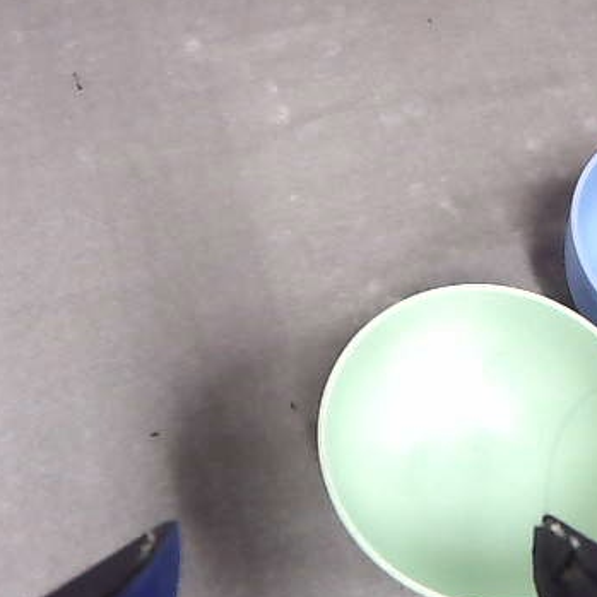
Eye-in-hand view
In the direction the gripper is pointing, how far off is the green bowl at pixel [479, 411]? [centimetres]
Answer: 26.8
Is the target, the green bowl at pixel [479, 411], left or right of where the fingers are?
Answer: right
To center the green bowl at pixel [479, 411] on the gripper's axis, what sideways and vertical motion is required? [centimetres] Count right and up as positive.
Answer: [6.5, -8.5]
